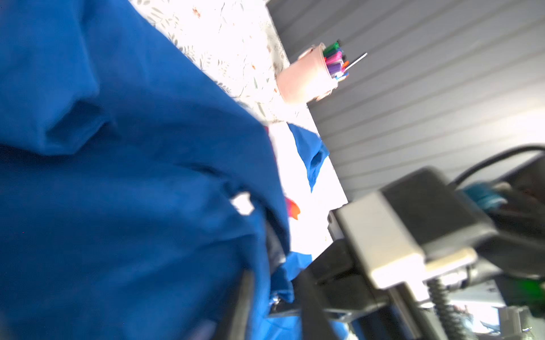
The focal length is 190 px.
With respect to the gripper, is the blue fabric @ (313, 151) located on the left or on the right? Right
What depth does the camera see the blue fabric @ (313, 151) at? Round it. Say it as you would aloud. Forty-two centimetres
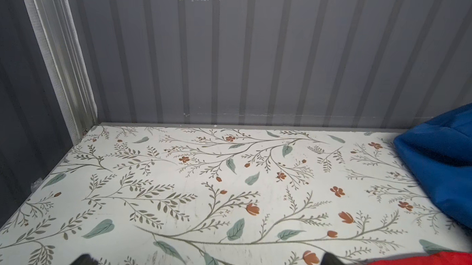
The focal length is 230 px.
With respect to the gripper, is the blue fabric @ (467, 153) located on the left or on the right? Right
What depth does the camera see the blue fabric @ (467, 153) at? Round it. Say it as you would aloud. Twenty-eight centimetres
